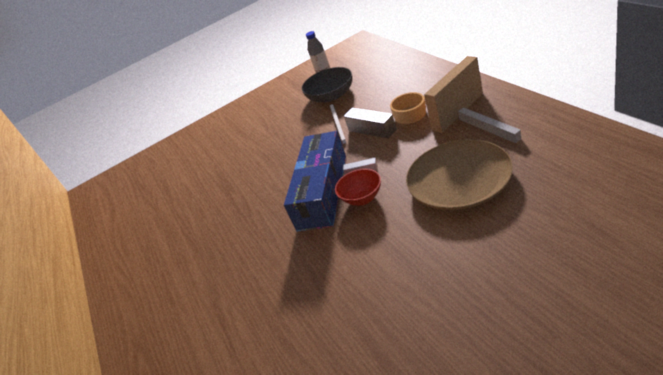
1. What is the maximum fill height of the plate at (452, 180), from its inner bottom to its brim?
2 cm
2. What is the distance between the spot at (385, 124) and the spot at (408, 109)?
8 cm
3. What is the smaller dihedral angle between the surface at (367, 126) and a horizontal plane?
90 degrees
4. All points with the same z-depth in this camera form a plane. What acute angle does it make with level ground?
53 degrees
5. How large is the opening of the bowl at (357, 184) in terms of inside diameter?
10 cm
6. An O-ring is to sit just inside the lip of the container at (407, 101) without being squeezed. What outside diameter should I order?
8 cm
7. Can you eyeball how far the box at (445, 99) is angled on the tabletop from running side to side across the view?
45 degrees
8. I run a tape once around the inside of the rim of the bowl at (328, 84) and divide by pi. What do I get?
15 cm
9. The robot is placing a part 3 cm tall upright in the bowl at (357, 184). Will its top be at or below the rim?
Yes
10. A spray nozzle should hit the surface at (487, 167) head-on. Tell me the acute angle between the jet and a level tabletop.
90 degrees
